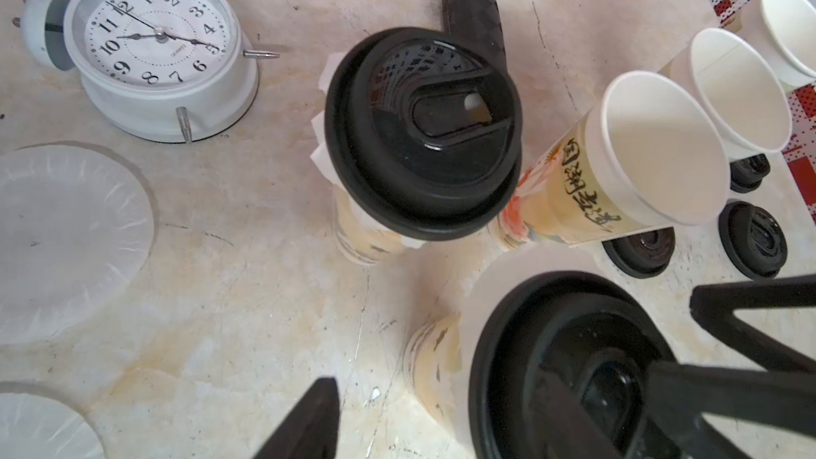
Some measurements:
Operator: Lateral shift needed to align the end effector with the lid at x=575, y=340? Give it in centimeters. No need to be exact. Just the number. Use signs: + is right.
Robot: 5
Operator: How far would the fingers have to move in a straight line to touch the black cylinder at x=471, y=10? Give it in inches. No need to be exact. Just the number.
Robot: 14
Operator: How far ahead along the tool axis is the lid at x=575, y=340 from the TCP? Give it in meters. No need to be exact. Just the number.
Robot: 0.03
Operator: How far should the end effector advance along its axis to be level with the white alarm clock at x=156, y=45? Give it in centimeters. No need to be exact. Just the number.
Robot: 21
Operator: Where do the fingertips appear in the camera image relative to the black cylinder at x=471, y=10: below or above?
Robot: below
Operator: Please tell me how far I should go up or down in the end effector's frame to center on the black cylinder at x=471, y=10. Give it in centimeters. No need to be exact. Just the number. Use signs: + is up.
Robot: 6
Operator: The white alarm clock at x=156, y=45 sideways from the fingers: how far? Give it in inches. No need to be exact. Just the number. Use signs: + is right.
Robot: -8
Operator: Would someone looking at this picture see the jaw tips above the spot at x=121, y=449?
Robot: yes
